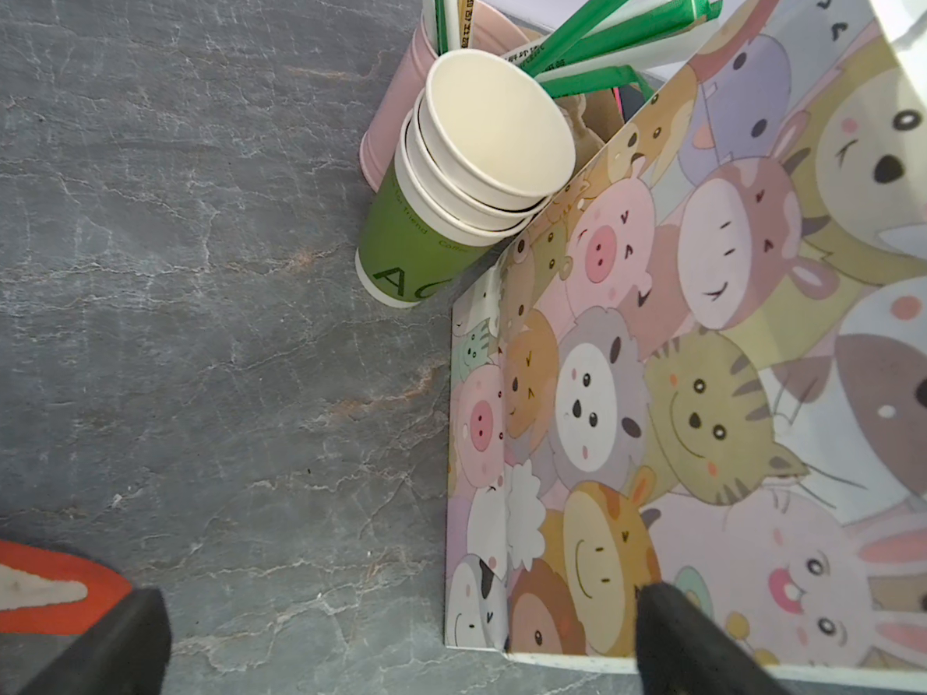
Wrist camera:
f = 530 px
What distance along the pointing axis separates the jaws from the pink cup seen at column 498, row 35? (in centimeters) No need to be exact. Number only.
36
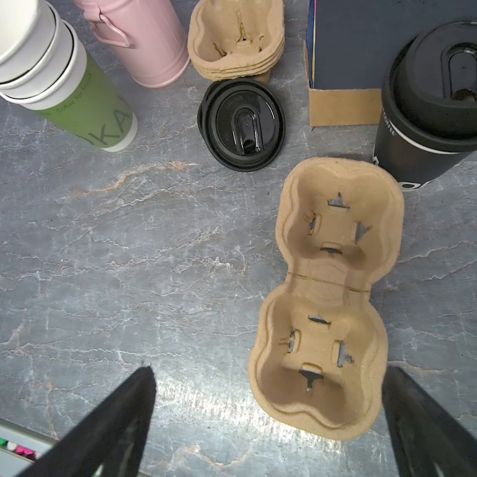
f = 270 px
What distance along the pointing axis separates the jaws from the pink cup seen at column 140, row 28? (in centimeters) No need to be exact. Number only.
28
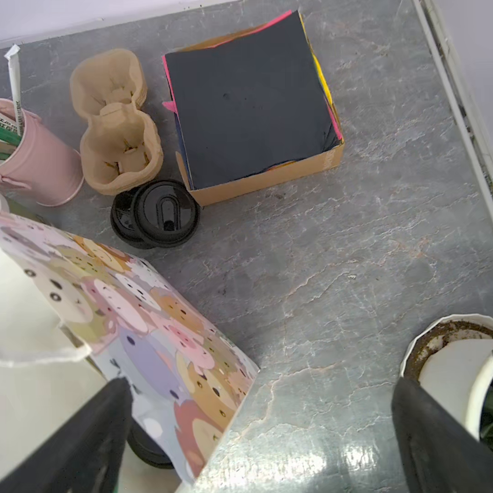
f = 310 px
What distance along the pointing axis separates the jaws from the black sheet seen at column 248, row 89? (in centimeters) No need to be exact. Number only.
39
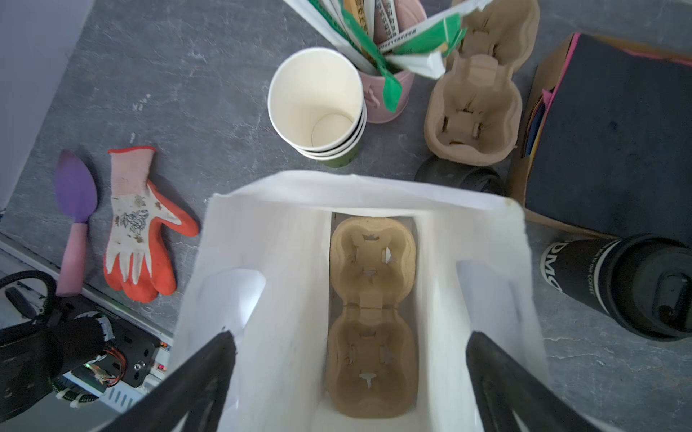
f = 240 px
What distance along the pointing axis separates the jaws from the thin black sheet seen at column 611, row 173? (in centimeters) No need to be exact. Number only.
21
